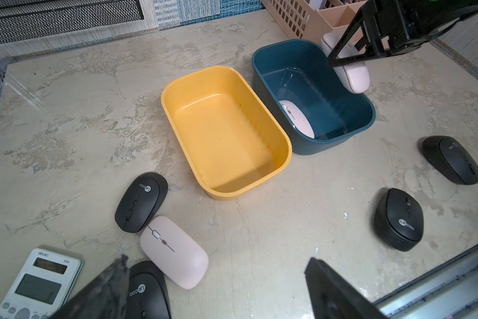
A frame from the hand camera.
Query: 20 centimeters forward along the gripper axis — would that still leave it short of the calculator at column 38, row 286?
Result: no
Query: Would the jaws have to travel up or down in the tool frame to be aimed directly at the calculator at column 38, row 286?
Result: down
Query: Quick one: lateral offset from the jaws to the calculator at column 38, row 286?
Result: left by 25.1 centimeters
